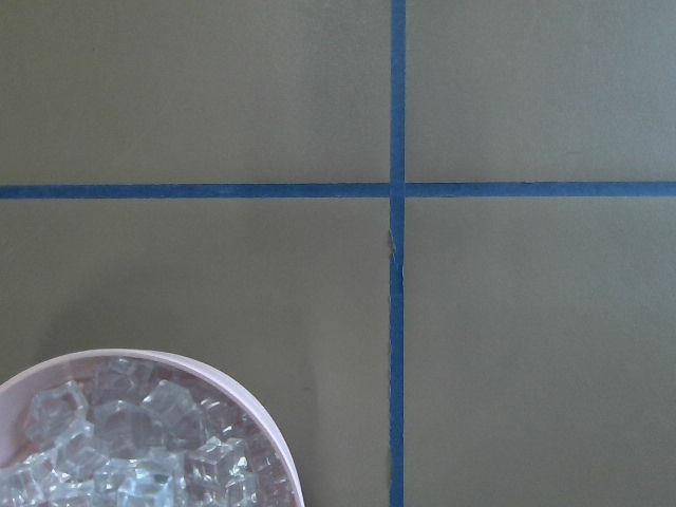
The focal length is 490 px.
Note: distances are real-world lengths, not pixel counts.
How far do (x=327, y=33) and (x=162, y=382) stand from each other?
25.8 centimetres

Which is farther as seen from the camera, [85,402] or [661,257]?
[661,257]

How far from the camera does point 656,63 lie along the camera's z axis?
337mm

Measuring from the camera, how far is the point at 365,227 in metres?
0.343

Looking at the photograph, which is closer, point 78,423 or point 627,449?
point 78,423

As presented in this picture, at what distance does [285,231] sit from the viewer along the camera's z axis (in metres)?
0.346

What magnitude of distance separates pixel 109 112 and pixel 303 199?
6.08 inches

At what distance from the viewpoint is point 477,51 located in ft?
1.122

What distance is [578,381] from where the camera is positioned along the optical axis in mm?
336

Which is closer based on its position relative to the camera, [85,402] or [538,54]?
[85,402]

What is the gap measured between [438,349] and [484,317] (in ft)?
0.126

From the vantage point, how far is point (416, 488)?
13.34 inches

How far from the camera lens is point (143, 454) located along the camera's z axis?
0.936 ft

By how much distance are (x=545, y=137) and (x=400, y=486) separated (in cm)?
26.2

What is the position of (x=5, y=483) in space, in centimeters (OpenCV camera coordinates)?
(-18.8, 13.0, 27.3)

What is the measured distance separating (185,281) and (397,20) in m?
0.238

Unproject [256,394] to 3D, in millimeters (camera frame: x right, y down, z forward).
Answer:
(-58, 100, 344)

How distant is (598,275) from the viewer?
13.26 inches

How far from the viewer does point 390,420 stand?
1.118 feet

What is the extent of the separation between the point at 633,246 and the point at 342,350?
0.699 feet

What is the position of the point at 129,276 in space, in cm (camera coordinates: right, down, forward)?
(-15.0, 1.7, 34.9)
